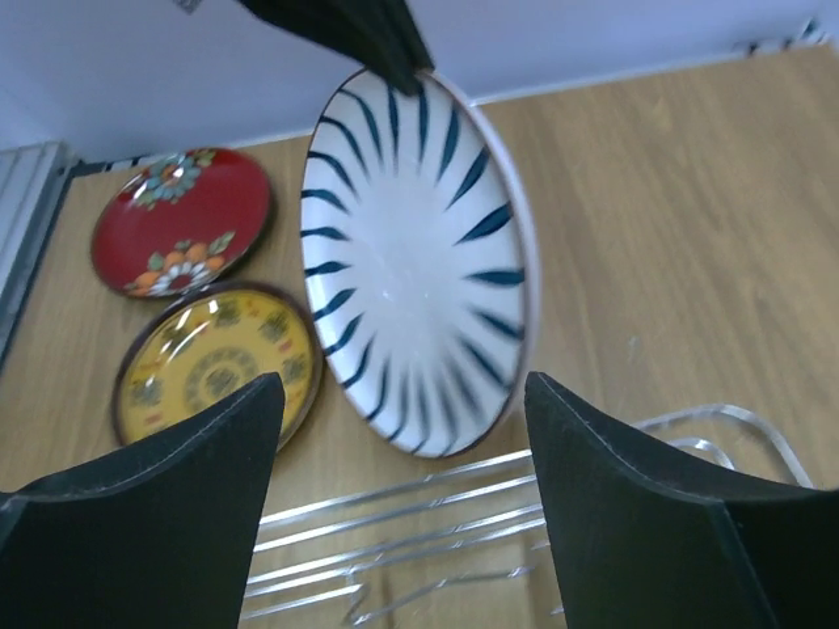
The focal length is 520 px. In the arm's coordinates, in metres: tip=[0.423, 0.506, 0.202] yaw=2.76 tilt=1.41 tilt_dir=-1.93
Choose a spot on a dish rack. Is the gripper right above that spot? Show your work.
Dish rack: pixel (447, 527)
Going straight down, the gripper lands at: (449, 504)
Offset right in the image ≈ -0.001 m
Offset up in the image ≈ -0.012 m
Image right, in the arm's axes = (cos(yaw), sin(yaw)) = (cos(2.76), sin(2.76)) = (-0.928, 0.372)
Image up, in the arm's axes = (-sin(yaw), cos(yaw)) = (-0.372, -0.928)
Move = offset right * image right + offset up * image up = -0.001 * (-0.928, 0.372) + (-0.012) * (-0.372, -0.928) = (0.005, 0.011) m
New position = tip + move = (0.423, 0.506) + (0.005, 0.011) = (0.428, 0.517) m
Length of the move = sqrt(0.005^2 + 0.011^2) = 0.012 m
Lined up (within 0.02 m)? 0.012 < 0.02, so yes
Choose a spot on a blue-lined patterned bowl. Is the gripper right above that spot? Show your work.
Blue-lined patterned bowl: pixel (421, 258)
Going straight down, the gripper lands at: (449, 504)
Offset right in the image ≈ -0.003 m
Offset up in the image ≈ 0.099 m
Image right, in the arm's axes = (cos(yaw), sin(yaw)) = (cos(2.76), sin(2.76)) = (-0.928, 0.372)
Image up, in the arm's axes = (-sin(yaw), cos(yaw)) = (-0.372, -0.928)
Move = offset right * image right + offset up * image up = -0.003 * (-0.928, 0.372) + 0.099 * (-0.372, -0.928) = (-0.034, -0.093) m
New position = tip + move = (0.423, 0.506) + (-0.034, -0.093) = (0.389, 0.413) m
Length of the move = sqrt((-0.034)^2 + (-0.093)^2) = 0.099 m
Lined up (within 0.02 m)? 0.099 >= 0.02, so no
